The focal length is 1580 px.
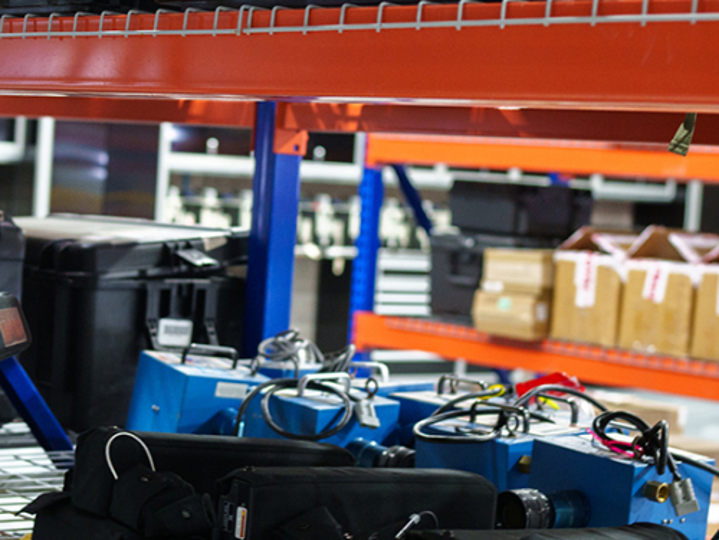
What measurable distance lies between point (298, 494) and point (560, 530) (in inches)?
13.1

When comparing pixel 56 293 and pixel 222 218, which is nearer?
pixel 56 293

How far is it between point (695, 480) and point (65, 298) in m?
1.50

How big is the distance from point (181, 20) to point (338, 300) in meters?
8.14

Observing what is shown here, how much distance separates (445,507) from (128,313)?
1.44m

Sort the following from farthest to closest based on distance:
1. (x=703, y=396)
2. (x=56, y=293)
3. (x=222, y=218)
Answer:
(x=222, y=218), (x=703, y=396), (x=56, y=293)

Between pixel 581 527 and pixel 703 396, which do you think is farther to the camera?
pixel 703 396

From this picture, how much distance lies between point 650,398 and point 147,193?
3388mm

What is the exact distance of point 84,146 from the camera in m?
8.42

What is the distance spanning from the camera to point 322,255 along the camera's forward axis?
9.74 meters

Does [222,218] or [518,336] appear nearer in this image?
[518,336]

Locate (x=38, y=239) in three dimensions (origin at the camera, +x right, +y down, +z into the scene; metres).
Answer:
(-0.71, -0.07, 3.47)

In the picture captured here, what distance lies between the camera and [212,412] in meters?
2.78

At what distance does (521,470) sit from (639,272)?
10.4 ft

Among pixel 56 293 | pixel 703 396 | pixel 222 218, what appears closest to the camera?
pixel 56 293

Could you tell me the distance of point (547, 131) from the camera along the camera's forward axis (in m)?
3.19

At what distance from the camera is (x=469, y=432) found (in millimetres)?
2453

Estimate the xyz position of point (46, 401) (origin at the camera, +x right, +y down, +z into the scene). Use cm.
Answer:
(-68, 29, 340)

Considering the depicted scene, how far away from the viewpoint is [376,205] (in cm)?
622

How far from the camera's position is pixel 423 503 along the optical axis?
2104mm

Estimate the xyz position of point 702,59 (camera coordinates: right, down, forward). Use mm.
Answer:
(327, -201, 1537)

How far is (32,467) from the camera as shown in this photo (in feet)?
10.5

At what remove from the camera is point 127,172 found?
8680mm
